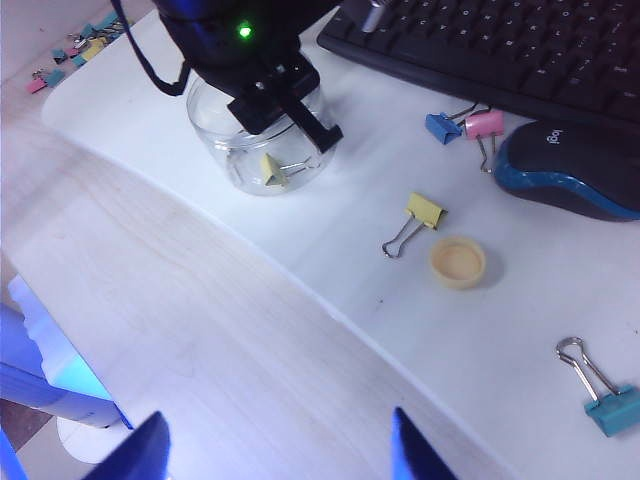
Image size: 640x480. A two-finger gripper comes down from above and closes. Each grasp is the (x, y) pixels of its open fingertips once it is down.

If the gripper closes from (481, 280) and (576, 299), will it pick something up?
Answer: No

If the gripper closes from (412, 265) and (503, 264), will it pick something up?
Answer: Yes

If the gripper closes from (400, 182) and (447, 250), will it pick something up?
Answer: No

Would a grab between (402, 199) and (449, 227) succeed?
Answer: Yes

